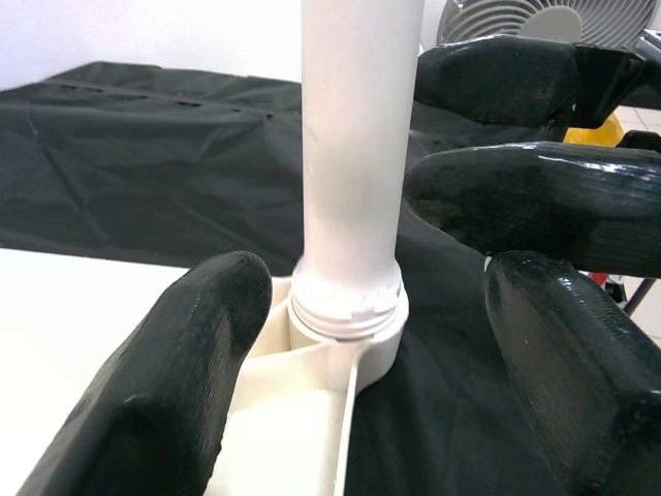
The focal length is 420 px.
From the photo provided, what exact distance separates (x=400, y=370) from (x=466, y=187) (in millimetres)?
136

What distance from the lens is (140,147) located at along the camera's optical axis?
1.192ft

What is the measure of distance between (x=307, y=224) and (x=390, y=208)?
0.038m

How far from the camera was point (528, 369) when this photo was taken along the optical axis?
0.077 m

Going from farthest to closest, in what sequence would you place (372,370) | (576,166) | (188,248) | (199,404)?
(188,248), (372,370), (576,166), (199,404)

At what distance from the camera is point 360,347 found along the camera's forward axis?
0.185 metres

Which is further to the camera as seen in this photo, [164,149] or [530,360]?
[164,149]

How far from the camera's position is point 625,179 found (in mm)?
79

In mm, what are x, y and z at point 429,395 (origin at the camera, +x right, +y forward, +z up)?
(45, 197, -69)

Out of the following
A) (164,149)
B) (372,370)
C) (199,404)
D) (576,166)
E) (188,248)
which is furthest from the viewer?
(164,149)

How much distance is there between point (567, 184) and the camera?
0.083 meters

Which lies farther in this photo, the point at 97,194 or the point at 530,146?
the point at 97,194

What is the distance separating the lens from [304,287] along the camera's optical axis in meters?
0.194

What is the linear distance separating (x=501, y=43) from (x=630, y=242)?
0.088 m

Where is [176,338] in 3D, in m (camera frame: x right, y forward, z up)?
(-0.023, 0.061, -0.013)

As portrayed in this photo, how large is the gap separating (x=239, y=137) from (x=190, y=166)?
64 mm

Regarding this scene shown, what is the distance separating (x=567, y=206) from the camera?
0.083m

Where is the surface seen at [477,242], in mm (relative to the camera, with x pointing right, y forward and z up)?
(34, 98, 1)

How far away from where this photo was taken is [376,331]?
0.614 feet

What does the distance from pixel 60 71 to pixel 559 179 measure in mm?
564

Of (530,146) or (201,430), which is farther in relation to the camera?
(530,146)

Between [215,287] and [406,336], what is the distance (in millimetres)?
167

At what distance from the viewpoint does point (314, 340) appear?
0.187m
